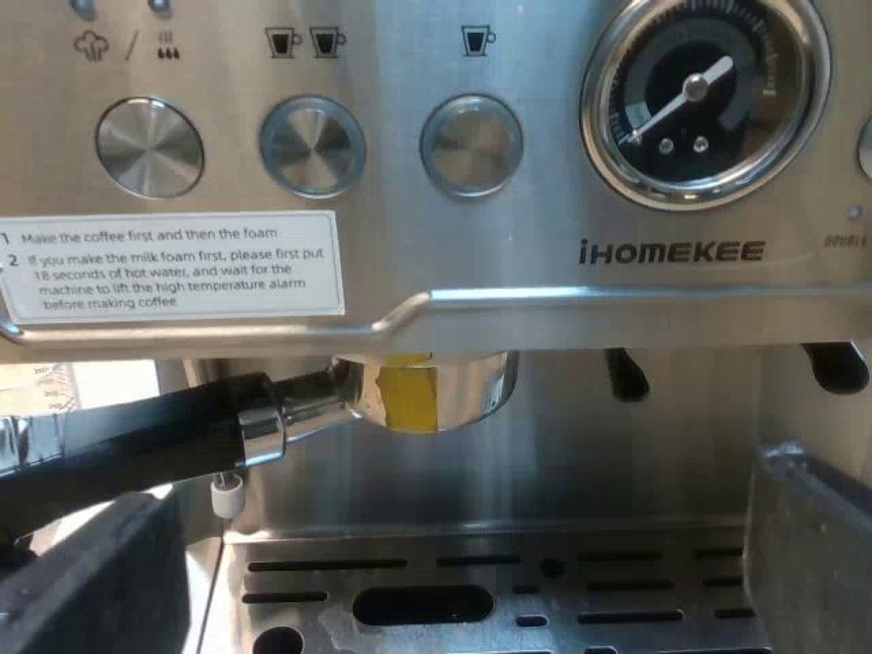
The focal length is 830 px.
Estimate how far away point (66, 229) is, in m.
0.168
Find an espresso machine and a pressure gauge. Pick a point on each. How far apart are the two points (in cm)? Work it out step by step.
Espresso machine: at (492, 285), depth ≈ 18.2 cm
Pressure gauge: at (703, 96), depth ≈ 16.5 cm
Difference across the image ≈ 5.4 cm
Depth difference = 18.2 - 16.5 = 1.7 cm
Distance = √(difference across the image² + depth difference²) = √(5.4² + 1.7²) = 5.7 cm
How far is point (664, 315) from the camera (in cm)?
18.8
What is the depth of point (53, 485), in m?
0.210
